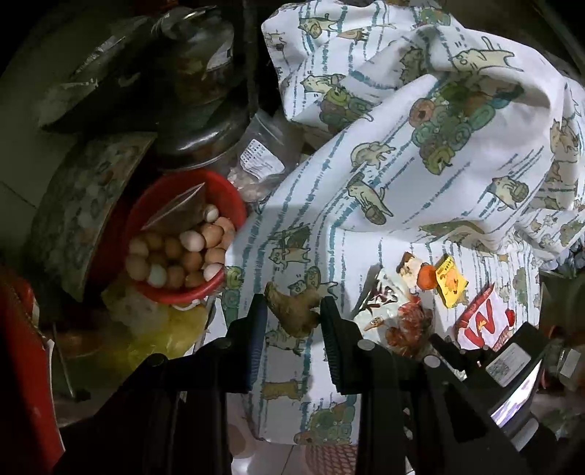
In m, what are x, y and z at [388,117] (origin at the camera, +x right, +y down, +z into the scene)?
(0.067, -0.087, 0.126)

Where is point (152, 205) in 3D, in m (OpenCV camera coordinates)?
(-0.272, -0.074, 0.377)

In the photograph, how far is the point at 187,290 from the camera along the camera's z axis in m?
0.375

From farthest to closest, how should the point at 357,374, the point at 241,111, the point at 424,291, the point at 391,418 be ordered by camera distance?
the point at 241,111 → the point at 424,291 → the point at 357,374 → the point at 391,418

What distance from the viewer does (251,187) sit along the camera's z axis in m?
0.416

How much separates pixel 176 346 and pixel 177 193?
288 millimetres

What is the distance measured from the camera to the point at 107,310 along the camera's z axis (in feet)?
0.960

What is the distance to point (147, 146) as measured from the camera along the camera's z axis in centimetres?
29.1

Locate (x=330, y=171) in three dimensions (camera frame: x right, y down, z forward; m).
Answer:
(0.029, -0.053, 0.158)

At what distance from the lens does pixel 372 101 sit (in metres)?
0.147

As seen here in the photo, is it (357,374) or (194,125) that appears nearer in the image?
(357,374)

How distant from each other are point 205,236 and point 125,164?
0.692 feet

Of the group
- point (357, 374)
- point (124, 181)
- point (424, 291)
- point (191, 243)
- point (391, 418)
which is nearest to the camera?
point (391, 418)

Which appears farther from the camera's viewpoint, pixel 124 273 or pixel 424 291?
pixel 124 273

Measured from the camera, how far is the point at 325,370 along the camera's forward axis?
0.206 m

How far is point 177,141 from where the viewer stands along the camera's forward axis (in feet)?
1.052

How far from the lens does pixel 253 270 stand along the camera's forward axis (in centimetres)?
23.4

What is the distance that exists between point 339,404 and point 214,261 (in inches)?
12.79

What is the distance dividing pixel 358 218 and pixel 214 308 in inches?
16.98

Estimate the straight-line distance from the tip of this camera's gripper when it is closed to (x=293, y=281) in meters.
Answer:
0.105

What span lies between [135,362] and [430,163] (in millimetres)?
446

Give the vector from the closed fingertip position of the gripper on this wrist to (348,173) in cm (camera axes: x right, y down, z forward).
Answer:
(4.5, -9.0, 3.6)

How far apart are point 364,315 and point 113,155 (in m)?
0.463

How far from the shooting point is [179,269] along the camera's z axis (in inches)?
14.85

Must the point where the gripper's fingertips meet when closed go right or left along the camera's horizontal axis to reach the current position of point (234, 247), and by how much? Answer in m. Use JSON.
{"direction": "left", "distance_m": 0.054}

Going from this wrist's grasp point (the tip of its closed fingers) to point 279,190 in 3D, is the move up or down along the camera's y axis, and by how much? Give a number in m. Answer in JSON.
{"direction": "up", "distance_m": 0.078}

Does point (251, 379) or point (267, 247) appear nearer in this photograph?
point (251, 379)
